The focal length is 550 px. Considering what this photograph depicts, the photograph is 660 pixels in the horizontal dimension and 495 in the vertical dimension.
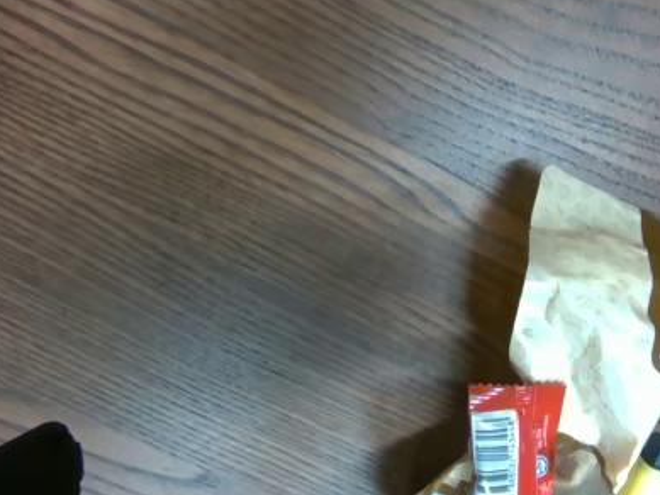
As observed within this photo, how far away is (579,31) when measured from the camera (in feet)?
0.66

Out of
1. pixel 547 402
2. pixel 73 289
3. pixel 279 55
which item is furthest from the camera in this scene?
pixel 73 289

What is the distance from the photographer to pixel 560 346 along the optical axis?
0.587ft

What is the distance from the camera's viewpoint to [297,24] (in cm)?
20.4

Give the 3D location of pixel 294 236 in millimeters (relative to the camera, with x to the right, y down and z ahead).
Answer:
(-14, -4, 220)

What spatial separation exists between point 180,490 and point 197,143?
0.497ft

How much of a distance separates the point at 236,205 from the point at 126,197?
1.68 inches

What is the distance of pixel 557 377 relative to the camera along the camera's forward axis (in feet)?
0.59

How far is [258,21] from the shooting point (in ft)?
0.67

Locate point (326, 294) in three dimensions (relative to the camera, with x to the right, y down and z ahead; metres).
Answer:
(-0.001, 0.019, 0.224)

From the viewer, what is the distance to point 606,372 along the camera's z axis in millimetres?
177

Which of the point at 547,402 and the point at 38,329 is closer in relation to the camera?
the point at 547,402

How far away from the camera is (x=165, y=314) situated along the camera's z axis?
229mm

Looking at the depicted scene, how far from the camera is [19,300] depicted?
23.1 cm

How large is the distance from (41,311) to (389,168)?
0.15m

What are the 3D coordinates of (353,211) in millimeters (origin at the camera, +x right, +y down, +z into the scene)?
(10, -14, 217)

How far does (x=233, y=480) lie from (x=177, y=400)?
44mm

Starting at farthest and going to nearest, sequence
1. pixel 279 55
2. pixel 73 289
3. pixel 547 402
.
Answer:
pixel 73 289 > pixel 279 55 > pixel 547 402

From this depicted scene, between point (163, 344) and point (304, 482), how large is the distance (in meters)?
0.09

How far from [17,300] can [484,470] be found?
19.3 cm

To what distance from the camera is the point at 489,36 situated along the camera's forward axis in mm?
202

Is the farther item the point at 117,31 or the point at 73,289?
the point at 73,289

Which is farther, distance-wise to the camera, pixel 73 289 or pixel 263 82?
pixel 73 289
